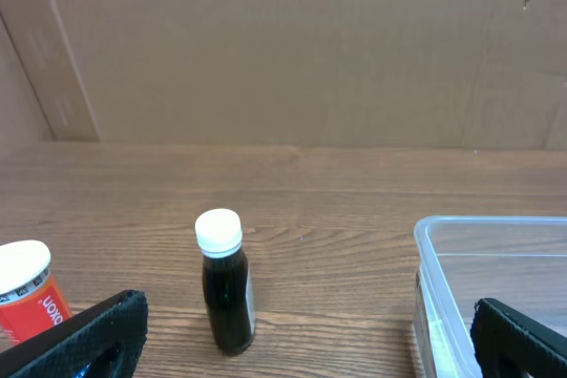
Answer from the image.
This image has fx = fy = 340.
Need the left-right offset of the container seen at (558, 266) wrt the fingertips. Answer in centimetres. 19.7 centimetres to the right
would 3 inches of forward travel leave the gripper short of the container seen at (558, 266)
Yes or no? yes
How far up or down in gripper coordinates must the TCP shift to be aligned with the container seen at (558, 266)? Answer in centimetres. 9.9 centimetres down
